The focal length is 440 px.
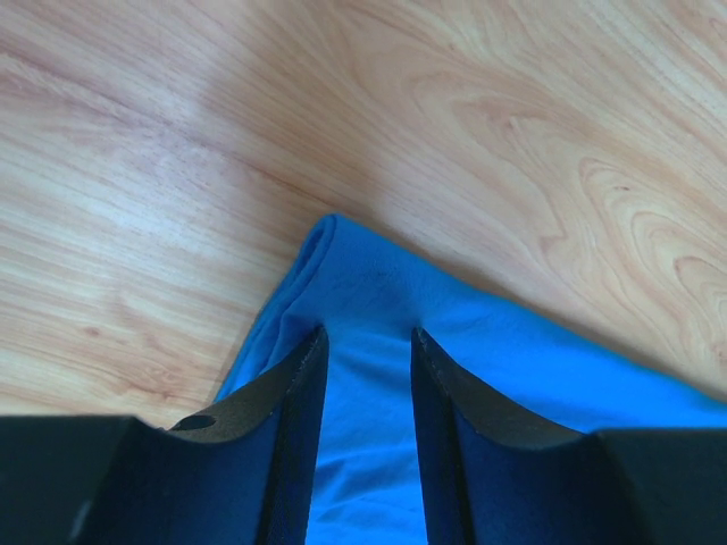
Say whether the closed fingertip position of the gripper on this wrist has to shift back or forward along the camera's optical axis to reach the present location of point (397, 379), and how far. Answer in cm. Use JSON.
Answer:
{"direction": "forward", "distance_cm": 2.0}

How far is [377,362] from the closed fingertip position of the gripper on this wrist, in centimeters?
1.8

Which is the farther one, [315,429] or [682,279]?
[682,279]

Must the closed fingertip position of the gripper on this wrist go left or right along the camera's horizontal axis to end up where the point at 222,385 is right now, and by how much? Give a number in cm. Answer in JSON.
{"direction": "left", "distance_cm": 5.2}

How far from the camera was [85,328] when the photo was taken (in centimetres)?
13.7

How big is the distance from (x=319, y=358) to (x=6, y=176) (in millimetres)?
93

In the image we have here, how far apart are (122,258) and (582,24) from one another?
0.143 metres

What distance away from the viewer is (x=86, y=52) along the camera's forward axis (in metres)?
0.101

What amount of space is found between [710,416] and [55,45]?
0.281 m

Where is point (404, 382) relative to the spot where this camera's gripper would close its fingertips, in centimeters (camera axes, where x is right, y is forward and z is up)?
(1.4, 2.2, -2.1)

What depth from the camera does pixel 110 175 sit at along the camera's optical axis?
0.115m

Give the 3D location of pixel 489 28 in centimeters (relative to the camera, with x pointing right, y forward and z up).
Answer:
(3.0, 11.3, 6.4)

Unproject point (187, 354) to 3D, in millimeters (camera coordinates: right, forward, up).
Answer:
(-62, 148, -27)

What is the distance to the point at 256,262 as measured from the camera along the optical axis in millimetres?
136

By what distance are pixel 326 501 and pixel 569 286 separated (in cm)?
14.0

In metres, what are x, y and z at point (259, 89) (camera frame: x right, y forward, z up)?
(-0.028, 0.111, 0.047)

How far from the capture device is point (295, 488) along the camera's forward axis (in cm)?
8.6

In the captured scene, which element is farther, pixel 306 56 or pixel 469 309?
pixel 469 309

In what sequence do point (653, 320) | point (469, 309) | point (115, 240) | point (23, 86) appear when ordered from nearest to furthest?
point (23, 86)
point (115, 240)
point (469, 309)
point (653, 320)

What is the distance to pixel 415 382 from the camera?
0.132 m

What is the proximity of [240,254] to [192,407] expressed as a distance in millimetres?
65

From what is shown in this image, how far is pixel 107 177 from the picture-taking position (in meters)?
0.116

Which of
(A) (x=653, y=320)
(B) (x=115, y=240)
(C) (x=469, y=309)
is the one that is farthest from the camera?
(A) (x=653, y=320)

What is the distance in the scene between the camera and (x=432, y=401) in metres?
0.097

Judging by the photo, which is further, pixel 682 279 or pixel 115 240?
pixel 682 279

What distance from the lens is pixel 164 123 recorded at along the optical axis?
11.1cm

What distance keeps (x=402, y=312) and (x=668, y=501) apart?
0.392 feet
